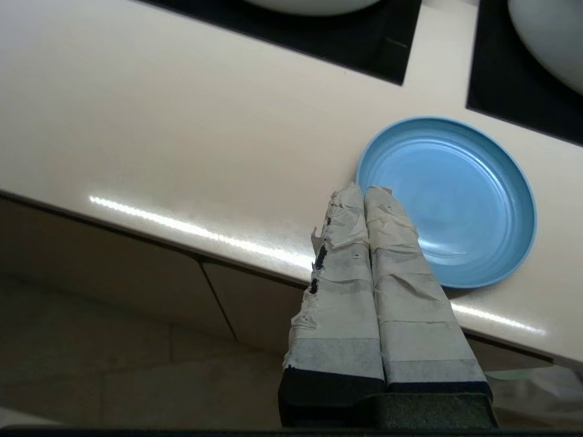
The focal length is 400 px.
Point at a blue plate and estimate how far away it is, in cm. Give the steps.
Pixel: (455, 179)
Edges: (394, 124), (516, 268)
Size in pixels = √((516 − 394)² + (268 − 124)²) = 189 px
Real size ≈ 19.5 cm
Distance from the camera = focal length × real size ÷ size in pixels = 400 × 19.5 ÷ 189 = 41.3 cm
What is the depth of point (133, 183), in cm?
38.4
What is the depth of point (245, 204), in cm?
39.4
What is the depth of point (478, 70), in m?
0.520
